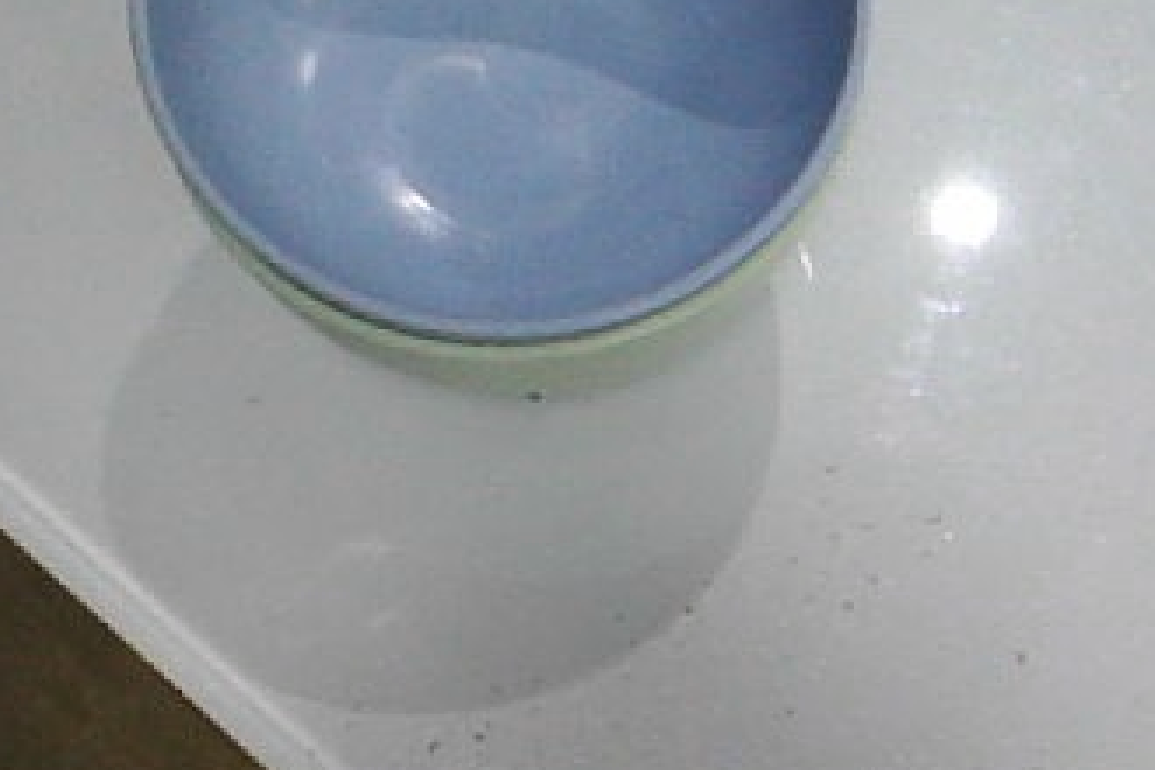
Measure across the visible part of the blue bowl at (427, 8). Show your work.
Actual size ~ 13.5 cm
Edge pixels: (134, 8), (859, 8)
Size in pixels = 859 - 134 = 725 px
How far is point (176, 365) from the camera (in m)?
0.369
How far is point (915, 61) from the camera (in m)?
0.400
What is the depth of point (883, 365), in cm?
36.7
